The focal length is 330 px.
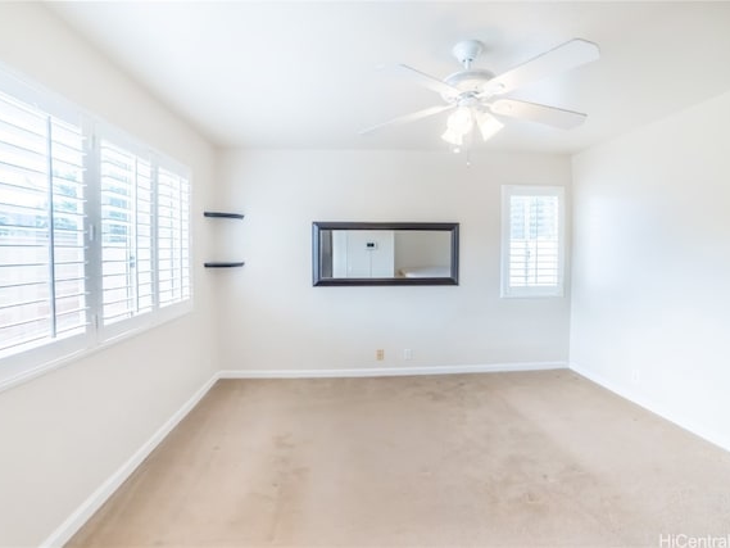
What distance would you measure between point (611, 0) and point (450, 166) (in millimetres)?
2279

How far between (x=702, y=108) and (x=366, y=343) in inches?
134

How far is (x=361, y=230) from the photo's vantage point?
11.9 ft

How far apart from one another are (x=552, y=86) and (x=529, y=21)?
762 millimetres

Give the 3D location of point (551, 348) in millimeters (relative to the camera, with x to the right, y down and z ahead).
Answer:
(2186, 880, 4003)

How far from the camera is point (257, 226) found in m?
3.57

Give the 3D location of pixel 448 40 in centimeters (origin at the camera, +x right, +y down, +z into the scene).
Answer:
(42, -118, 170)

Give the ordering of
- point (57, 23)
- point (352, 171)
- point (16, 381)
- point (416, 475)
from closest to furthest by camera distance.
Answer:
point (16, 381)
point (57, 23)
point (416, 475)
point (352, 171)

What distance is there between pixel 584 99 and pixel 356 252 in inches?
90.7

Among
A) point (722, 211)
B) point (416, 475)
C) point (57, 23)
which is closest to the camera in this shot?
point (57, 23)

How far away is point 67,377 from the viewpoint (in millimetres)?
1560

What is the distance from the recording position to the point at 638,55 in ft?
6.25

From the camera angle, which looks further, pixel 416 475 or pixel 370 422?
pixel 370 422

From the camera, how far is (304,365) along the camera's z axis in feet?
12.1

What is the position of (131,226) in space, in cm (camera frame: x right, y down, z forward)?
(-146, -29, 202)

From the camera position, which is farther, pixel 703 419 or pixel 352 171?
pixel 352 171

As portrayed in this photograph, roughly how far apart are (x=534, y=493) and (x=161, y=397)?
2.56 meters

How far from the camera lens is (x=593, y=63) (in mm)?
1965

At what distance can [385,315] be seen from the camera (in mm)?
3750

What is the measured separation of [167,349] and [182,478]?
36.7 inches

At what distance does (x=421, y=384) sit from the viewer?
354cm

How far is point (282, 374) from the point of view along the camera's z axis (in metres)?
3.66

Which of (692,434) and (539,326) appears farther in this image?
(539,326)
